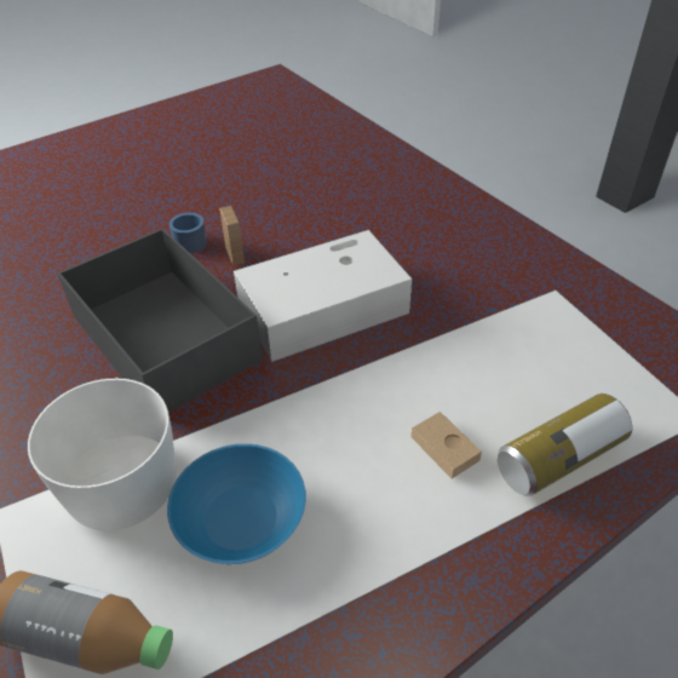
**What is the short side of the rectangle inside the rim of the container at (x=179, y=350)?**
13.4 cm

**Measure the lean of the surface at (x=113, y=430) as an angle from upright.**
8°

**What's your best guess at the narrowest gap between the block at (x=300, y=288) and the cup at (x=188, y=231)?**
13.0 cm

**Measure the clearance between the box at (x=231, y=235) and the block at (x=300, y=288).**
7.6 cm

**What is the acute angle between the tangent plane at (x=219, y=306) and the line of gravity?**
0°

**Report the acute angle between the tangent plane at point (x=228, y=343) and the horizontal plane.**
90°

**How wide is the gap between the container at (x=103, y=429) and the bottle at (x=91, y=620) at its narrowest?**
6.2 cm

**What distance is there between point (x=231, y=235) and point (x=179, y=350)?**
17.6 cm

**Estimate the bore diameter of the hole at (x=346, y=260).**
1.8 cm

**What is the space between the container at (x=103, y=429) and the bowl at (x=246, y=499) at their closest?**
1.0 cm

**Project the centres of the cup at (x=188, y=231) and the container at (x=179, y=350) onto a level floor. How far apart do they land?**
18.8 cm

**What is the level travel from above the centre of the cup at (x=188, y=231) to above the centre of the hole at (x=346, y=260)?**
24.4 cm

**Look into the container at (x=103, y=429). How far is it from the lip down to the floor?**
7.9 cm

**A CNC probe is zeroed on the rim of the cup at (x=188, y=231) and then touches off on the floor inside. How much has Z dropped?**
3.4 cm

